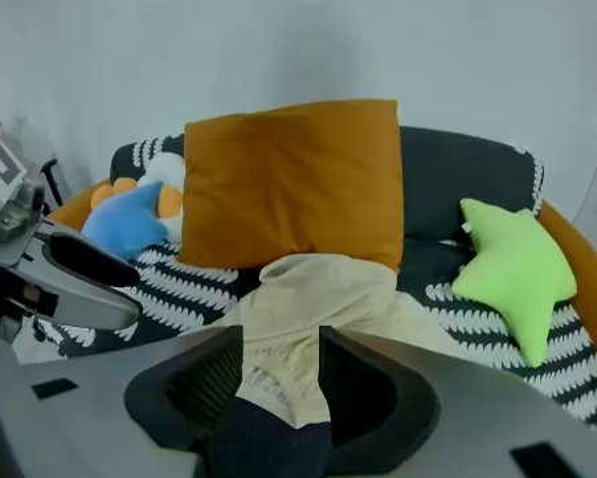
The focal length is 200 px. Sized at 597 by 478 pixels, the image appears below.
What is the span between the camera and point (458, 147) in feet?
1.320

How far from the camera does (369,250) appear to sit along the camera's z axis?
369 mm

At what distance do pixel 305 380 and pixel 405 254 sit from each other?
0.356 m

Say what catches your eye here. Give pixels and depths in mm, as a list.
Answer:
- shorts (318, 287): 347 mm

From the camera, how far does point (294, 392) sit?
23.5 centimetres

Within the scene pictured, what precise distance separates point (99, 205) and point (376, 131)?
712mm

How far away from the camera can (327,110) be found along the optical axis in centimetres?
34.2

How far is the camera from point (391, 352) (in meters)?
0.066

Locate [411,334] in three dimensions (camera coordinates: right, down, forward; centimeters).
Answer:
(16.4, 13.8, 26.0)

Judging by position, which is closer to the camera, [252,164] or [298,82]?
[252,164]

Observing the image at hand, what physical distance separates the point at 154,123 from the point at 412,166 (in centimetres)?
84.2

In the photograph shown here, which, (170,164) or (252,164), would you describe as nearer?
(252,164)

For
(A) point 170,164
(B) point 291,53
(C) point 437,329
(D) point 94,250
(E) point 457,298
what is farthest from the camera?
(A) point 170,164

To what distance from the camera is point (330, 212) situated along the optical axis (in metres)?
0.359

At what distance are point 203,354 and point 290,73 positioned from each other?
577 mm

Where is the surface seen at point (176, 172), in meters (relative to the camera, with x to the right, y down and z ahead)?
(-0.361, -0.197, 0.513)

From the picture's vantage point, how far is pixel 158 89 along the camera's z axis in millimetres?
471

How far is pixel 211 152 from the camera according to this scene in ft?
1.251
